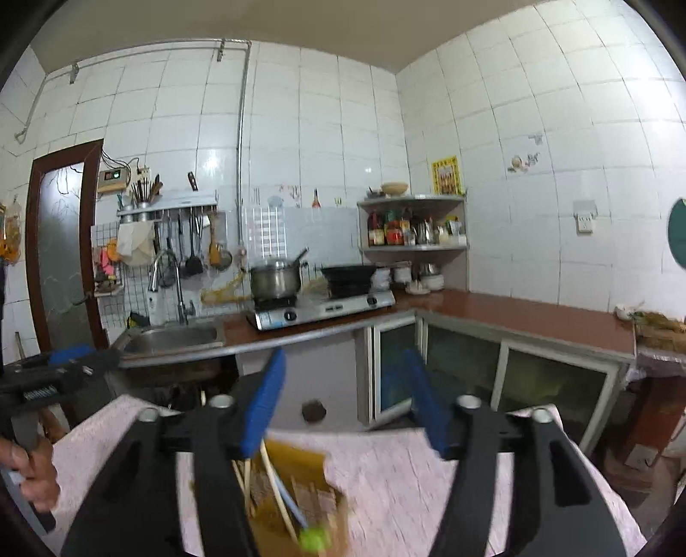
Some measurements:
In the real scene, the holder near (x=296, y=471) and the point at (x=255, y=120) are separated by 1.775 metres, point to point.
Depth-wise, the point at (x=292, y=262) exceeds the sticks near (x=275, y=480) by 0.968 metres.
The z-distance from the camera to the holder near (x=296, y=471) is 0.213 metres.
